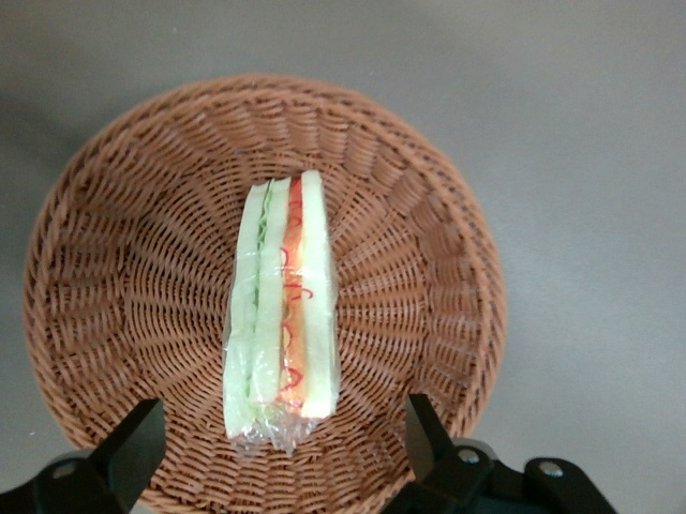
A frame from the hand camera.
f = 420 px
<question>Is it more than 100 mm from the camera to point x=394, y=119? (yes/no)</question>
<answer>Yes</answer>
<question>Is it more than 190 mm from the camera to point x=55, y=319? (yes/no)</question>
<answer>Yes</answer>
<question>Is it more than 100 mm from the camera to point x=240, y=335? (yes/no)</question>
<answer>Yes</answer>
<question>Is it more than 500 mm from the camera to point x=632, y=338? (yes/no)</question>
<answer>No</answer>
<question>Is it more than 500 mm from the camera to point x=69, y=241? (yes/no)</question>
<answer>No</answer>
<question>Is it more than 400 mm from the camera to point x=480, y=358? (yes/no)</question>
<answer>No</answer>
